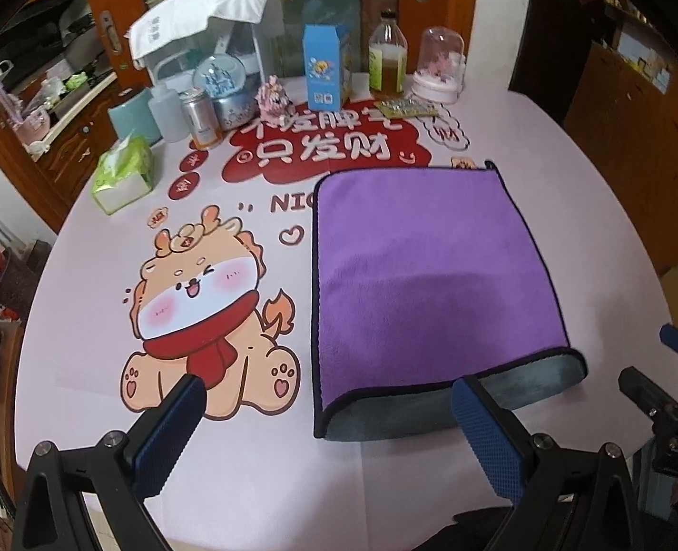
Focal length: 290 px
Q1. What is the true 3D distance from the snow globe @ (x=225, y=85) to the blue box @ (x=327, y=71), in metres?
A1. About 0.183 m, straight-line.

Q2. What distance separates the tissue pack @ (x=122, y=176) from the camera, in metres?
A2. Its depth is about 0.352 m.

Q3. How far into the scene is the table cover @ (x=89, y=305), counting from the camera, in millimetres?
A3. Looks like 297 mm.

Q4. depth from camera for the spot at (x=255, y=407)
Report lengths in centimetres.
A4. I'd say 24.1 cm.

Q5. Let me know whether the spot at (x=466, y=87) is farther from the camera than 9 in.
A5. yes

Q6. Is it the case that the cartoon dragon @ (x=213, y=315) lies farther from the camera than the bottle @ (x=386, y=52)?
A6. no

